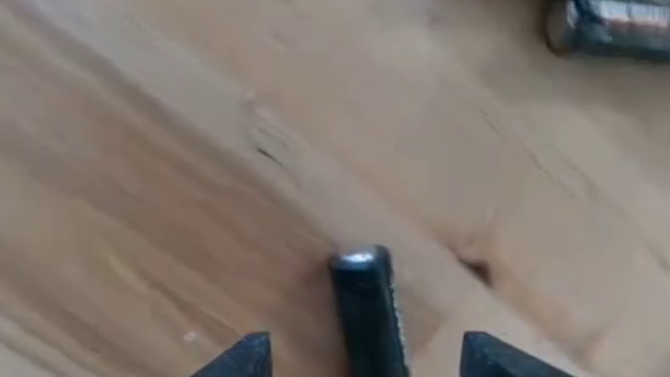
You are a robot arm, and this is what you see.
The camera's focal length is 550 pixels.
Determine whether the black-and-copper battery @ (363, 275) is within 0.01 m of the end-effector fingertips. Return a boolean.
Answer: false
